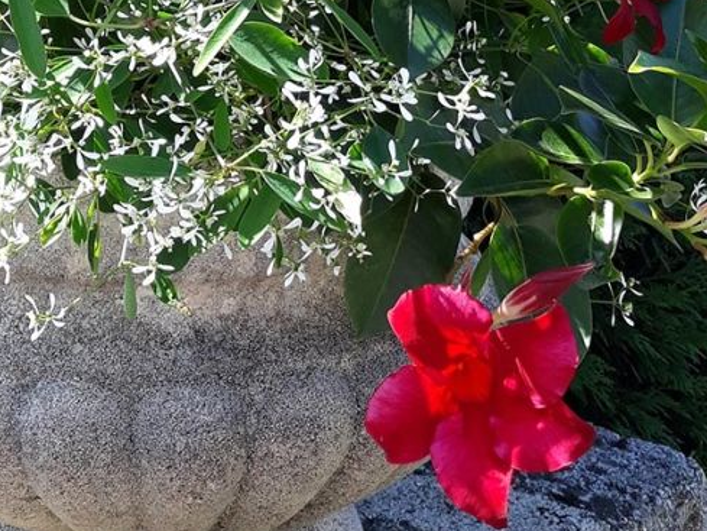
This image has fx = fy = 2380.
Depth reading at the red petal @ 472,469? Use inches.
About 31.4 inches.
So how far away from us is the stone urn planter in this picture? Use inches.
About 37.7 inches.
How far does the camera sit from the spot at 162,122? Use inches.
About 36.7 inches.
